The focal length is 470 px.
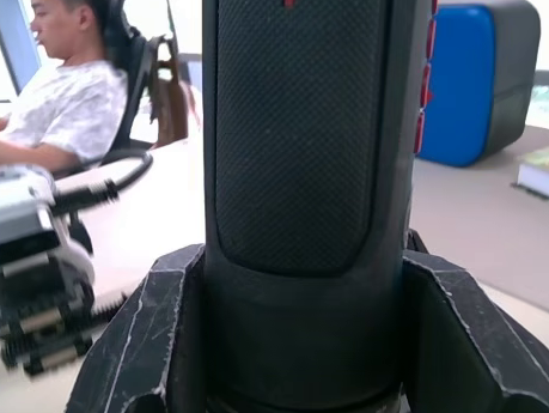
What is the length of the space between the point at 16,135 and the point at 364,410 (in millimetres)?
1400

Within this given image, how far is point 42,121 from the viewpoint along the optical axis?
1236 mm

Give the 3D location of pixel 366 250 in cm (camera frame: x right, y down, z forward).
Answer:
(1.4, 0.7, 7.0)

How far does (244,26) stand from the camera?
6.4cm

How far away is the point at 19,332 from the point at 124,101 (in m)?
1.169

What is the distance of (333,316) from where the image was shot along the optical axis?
0.073m

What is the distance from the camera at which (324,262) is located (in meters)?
0.070

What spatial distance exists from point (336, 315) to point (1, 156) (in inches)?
47.52

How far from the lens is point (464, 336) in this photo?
0.206 feet

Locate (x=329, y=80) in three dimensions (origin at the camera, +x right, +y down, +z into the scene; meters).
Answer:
(0.007, -0.017, 0.063)

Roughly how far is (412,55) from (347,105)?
1.1 centimetres

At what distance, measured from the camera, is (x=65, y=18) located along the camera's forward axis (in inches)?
48.53

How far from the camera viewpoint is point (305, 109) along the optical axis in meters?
0.064

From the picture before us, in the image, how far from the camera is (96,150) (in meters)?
1.197

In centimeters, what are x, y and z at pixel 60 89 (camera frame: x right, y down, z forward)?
(-57.4, -31.5, 124.1)

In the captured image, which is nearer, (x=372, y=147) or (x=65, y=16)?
(x=372, y=147)

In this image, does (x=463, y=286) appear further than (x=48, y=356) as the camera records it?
No

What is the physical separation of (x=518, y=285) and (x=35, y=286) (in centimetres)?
34.7

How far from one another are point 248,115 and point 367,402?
51 mm

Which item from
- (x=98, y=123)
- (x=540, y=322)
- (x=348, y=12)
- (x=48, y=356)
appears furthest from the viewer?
(x=98, y=123)

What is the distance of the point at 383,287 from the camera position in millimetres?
74

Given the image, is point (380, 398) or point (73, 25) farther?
point (73, 25)

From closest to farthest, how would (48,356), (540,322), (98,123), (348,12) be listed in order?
(348,12) → (48,356) → (540,322) → (98,123)
